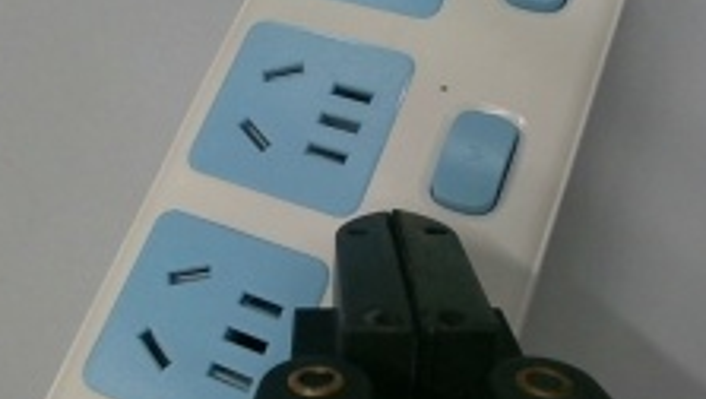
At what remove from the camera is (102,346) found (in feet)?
0.376

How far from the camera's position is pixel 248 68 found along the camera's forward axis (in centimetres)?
13.2

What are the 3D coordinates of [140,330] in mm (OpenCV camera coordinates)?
(-36, 22, 115)

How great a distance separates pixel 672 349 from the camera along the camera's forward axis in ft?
0.431

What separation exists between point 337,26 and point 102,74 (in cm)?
7.2

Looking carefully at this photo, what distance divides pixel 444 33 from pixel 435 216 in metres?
0.036

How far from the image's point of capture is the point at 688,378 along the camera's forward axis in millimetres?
129

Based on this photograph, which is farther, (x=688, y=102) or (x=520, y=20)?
(x=688, y=102)

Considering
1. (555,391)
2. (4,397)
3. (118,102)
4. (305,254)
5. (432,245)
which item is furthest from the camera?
(118,102)

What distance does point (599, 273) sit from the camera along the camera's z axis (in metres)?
0.139

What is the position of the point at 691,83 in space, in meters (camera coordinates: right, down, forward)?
(0.072, -0.025, 0.151)

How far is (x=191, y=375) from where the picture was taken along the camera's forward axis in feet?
0.364

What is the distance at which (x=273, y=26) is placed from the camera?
13.5cm

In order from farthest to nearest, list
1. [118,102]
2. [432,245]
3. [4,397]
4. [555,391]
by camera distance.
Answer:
[118,102], [4,397], [432,245], [555,391]

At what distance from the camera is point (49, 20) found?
18.2 centimetres

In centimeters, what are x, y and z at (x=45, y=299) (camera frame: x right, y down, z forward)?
(-6.9, 2.3, 15.1)

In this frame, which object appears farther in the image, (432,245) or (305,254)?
(305,254)

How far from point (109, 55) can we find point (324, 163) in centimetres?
8.3

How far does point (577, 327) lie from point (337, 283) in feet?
0.228

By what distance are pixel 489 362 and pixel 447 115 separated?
0.060m

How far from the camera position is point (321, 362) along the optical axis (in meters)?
0.071

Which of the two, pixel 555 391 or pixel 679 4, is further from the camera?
pixel 679 4
